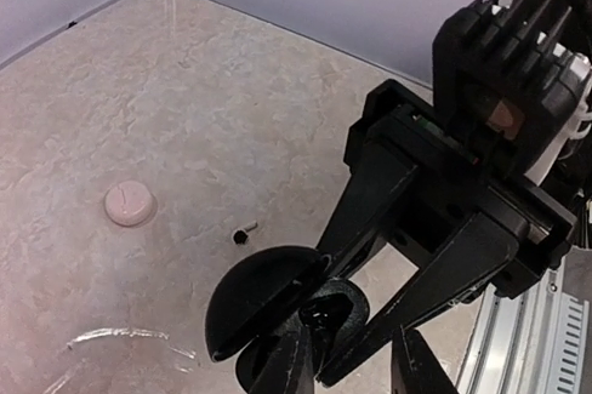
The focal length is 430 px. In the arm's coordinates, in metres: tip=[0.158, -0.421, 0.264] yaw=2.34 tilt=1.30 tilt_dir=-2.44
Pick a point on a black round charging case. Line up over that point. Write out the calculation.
Black round charging case: pixel (326, 310)
Where the gripper would land: (326, 385)
Error right in the picture ≈ -0.003 m
Error up in the picture ≈ 0.020 m
Picture right, in the arm's axes = (cos(yaw), sin(yaw)) = (cos(2.34), sin(2.34)) = (-0.696, 0.718)
Picture up, in the arm's axes = (-sin(yaw), cos(yaw)) = (-0.718, -0.696)
Move = error right × picture right + error up × picture up = -0.003 × (-0.696, 0.718) + 0.020 × (-0.718, -0.696) = (-0.012, -0.016) m
New position = tip + move = (0.158, -0.421) + (-0.012, -0.016) = (0.146, -0.437) m
Length of the move = √((-0.012)² + (-0.016)²) = 0.02000 m
Already lined up (within 0.02 m)? 0.02000 ≥ 0.02, so no
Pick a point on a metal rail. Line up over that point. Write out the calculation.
Metal rail: pixel (508, 353)
Where the gripper would land: (326, 385)
Error right in the picture ≈ 0.206 m
Error up in the picture ≈ 0.085 m
Picture right, in the arm's axes = (cos(yaw), sin(yaw)) = (cos(2.34), sin(2.34)) = (-0.696, 0.718)
Picture up, in the arm's axes = (-sin(yaw), cos(yaw)) = (-0.718, -0.696)
Move = error right × picture right + error up × picture up = 0.206 × (-0.696, 0.718) + 0.085 × (-0.718, -0.696) = (-0.204, 0.089) m
New position = tip + move = (0.158, -0.421) + (-0.204, 0.089) = (-0.046, -0.332) m
Length of the move = √((-0.204)² + 0.089²) = 0.223 m
Already lined up (within 0.02 m)? 0.223 ≥ 0.02, so no
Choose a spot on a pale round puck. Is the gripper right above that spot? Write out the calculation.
Pale round puck: pixel (130, 203)
Where the gripper would land: (326, 385)
Error right in the picture ≈ -0.165 m
Error up in the picture ≈ 0.202 m
Picture right, in the arm's axes = (cos(yaw), sin(yaw)) = (cos(2.34), sin(2.34)) = (-0.696, 0.718)
Picture up, in the arm's axes = (-sin(yaw), cos(yaw)) = (-0.718, -0.696)
Move = error right × picture right + error up × picture up = -0.165 × (-0.696, 0.718) + 0.202 × (-0.718, -0.696) = (-0.030, -0.259) m
New position = tip + move = (0.158, -0.421) + (-0.030, -0.259) = (0.128, -0.680) m
Length of the move = √((-0.030)² + (-0.259)²) = 0.261 m
Lined up (within 0.02 m)? 0.261 ≥ 0.02, so no
